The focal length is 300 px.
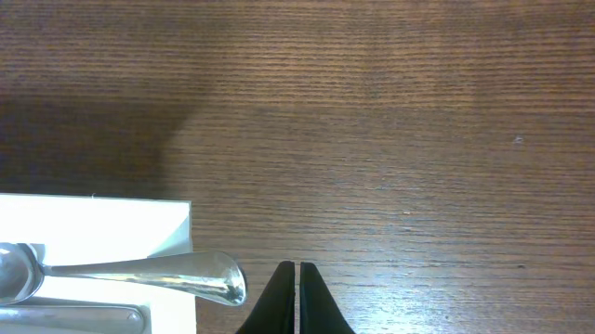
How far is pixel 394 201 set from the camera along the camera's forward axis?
0.170 meters

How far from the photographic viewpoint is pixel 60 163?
16.3 centimetres

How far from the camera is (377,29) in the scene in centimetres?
15.6

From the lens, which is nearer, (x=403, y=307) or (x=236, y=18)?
(x=236, y=18)

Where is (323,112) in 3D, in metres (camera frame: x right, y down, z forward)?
(0.016, -0.028, 0.161)

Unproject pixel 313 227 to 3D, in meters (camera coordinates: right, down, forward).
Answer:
(0.011, 0.035, 0.171)

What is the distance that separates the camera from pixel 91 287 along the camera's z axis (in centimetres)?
16.8

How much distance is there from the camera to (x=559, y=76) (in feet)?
0.527

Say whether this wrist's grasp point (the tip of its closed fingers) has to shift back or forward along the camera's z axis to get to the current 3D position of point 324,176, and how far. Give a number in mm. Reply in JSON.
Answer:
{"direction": "forward", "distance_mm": 72}

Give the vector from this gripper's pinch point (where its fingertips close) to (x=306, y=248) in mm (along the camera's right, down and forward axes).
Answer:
(7, 12, 78)

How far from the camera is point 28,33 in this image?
0.501 feet

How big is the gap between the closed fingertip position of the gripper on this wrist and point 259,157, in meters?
0.082

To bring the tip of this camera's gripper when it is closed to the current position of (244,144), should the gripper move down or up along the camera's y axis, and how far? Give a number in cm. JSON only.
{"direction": "up", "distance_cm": 4.7}

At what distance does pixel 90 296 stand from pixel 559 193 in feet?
0.895

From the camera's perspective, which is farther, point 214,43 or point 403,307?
point 403,307

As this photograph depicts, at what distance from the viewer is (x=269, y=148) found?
0.537 ft

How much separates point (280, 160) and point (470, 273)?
0.430 feet

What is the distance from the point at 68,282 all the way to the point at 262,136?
0.136 m

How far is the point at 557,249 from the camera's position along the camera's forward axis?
176 mm

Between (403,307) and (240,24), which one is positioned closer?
(240,24)

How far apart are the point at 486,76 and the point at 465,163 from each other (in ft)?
0.157

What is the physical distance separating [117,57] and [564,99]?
0.240 m

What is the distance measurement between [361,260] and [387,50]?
0.117 meters

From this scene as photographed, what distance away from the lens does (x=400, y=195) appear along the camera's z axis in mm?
169

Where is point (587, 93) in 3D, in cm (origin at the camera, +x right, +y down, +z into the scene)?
(15.9, -4.0, 16.3)
